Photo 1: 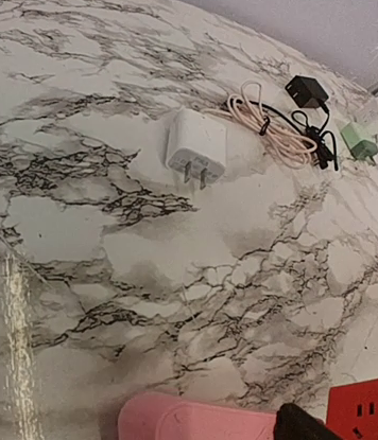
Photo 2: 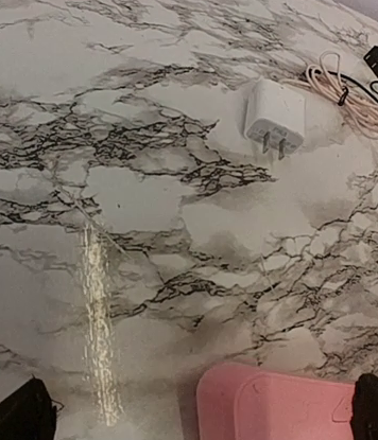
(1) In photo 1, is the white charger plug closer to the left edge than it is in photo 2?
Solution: Yes.
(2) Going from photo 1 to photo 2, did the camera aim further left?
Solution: Yes.
